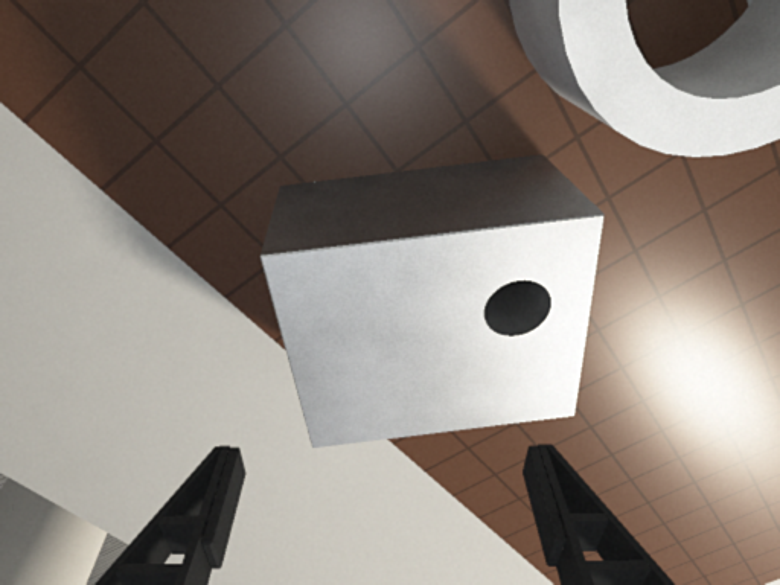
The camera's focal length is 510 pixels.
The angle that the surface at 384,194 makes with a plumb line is 0°.
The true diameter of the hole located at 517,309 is 0.023 m.
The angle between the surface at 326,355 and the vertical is 90°.
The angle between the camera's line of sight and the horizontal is 57°.
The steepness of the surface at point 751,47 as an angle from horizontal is 90°.
